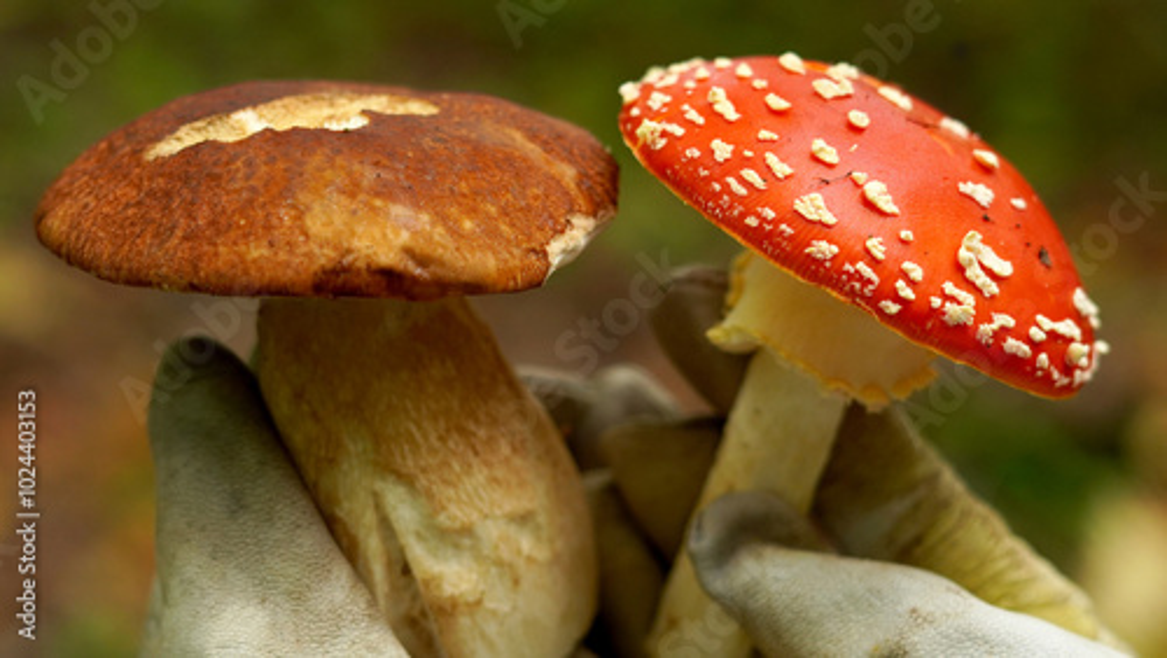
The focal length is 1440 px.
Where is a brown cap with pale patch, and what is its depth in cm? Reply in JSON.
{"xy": [332, 194], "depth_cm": 26.1}
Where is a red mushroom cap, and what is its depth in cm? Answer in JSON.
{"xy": [874, 208], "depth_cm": 27.2}
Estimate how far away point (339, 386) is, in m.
0.298
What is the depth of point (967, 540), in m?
0.326
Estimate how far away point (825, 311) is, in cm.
29.8
